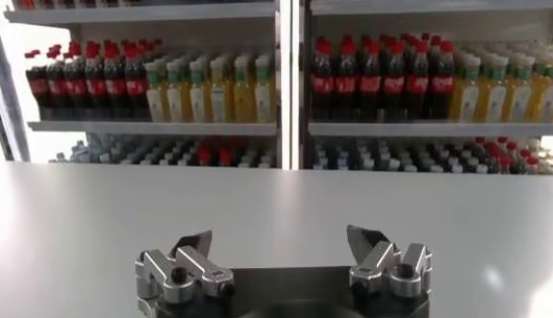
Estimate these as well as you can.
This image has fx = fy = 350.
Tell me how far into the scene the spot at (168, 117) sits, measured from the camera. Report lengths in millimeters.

1165mm

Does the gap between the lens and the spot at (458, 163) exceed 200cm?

no

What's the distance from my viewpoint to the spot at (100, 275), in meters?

0.351m

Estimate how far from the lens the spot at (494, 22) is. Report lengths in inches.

50.0in

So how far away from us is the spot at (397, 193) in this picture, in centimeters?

50.5cm

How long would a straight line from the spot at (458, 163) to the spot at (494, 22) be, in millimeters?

558mm

